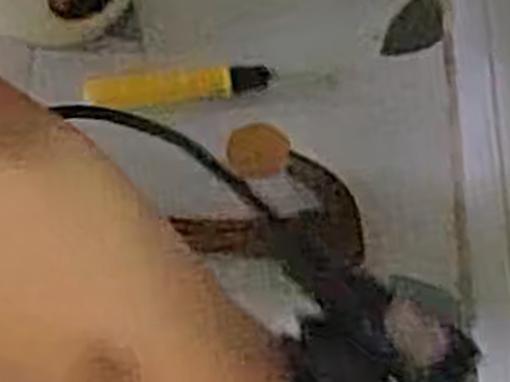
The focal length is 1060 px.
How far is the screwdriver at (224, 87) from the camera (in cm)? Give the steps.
Edges: (82, 92), (338, 79)
Physical size across the line of sight ~ 16.4 cm
Apparent size = sqrt((338 - 82)**2 + (92 - 79)**2) = 256 px
Distance = focal length * physical size / apparent size = 1060 * 16.4 / 256 = 67.9 cm
